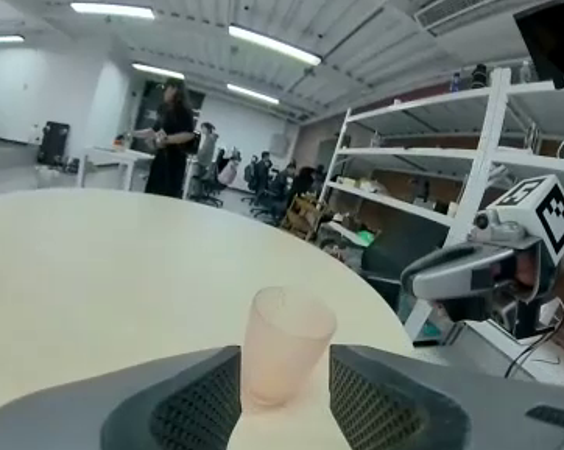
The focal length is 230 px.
I'd like to know the distance between the point at (77, 203) and the point at (161, 137). [metres] Format: JSON

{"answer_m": 1.58}

I'd like to know the distance between the point at (463, 221) and the point at (299, 176). [metres] Format: JSON

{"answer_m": 2.55}

I'd like to know the distance between the point at (197, 42) and the point at (226, 223). [metres] Format: JSON

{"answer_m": 4.76}

